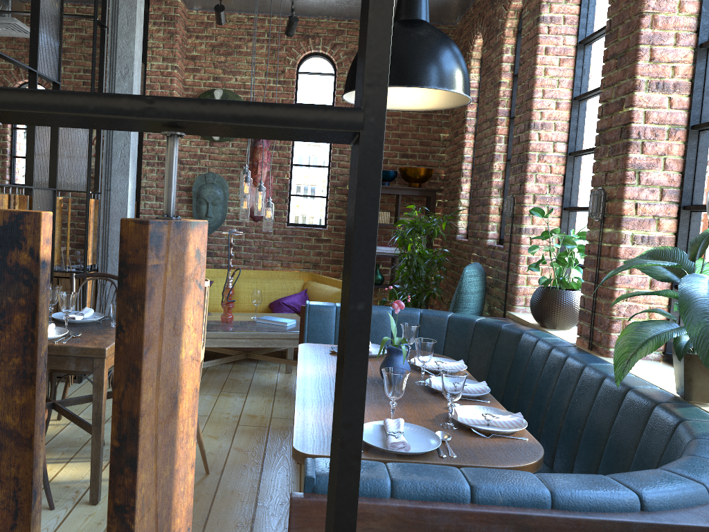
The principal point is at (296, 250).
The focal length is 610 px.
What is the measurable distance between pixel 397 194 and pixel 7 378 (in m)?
5.81

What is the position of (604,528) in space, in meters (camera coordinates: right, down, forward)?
(0.64, 0.57, 1.26)

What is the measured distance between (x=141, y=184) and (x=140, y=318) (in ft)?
19.0

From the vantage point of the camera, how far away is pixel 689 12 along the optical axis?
2.59 m

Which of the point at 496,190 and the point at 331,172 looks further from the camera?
the point at 331,172

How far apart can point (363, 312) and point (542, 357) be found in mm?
2949

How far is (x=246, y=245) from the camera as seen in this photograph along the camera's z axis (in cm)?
624

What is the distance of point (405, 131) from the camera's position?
20.2ft

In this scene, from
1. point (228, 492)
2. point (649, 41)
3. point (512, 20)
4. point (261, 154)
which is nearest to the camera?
point (649, 41)

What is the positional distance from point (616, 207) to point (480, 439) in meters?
1.31

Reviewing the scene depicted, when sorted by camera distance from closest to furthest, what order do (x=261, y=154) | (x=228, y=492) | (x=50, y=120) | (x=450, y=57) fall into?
1. (x=50, y=120)
2. (x=450, y=57)
3. (x=228, y=492)
4. (x=261, y=154)

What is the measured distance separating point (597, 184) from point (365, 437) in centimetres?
176

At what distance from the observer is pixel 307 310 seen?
3.70 metres

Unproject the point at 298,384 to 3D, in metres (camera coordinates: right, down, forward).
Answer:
(0.01, 0.56, 2.54)

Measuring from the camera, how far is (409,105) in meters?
2.76

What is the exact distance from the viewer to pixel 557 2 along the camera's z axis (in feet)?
12.4

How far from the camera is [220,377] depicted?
16.2ft

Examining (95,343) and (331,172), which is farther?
(331,172)

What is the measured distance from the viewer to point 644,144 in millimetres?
2625

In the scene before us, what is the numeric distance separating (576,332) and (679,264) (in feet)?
4.24

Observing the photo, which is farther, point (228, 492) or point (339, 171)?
point (339, 171)

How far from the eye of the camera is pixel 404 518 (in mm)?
1264

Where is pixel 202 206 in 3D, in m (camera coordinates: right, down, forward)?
(-0.95, -0.44, 6.13)
